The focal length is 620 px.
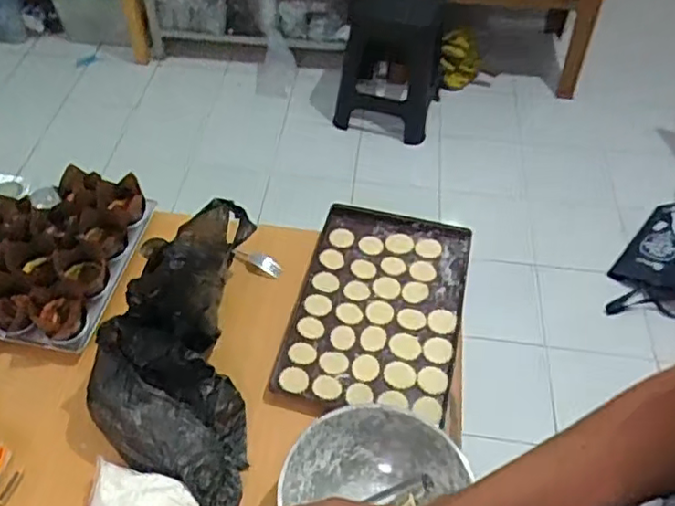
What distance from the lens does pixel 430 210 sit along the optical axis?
2.561 meters

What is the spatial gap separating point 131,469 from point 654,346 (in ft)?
5.348

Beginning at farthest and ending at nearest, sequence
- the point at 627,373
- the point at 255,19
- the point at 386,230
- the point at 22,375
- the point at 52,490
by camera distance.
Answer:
the point at 255,19 > the point at 627,373 > the point at 386,230 > the point at 22,375 > the point at 52,490

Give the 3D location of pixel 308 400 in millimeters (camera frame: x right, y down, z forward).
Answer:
(-40, 202, 847)

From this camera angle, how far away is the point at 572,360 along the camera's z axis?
1835mm

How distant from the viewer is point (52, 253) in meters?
0.867

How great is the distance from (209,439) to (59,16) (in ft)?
6.871

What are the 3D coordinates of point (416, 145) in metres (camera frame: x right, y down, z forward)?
(0.302, -0.410, 2.391)

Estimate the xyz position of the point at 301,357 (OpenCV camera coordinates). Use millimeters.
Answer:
(-52, 150, 889)

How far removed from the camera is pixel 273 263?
3.231 ft

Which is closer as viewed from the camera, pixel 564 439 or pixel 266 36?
pixel 564 439

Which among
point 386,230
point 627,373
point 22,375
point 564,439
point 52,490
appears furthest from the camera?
point 627,373

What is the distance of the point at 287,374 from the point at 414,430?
19.3 cm

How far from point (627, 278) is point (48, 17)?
2242mm

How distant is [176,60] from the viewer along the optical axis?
2328 millimetres

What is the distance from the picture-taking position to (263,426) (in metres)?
0.824

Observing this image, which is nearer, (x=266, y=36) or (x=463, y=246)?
(x=463, y=246)

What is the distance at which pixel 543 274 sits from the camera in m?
2.006

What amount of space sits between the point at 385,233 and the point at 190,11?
153.2 cm

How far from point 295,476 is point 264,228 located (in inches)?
16.88

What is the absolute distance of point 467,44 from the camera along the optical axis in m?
2.551

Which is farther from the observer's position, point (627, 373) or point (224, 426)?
point (627, 373)

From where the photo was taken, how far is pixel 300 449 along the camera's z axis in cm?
75.1
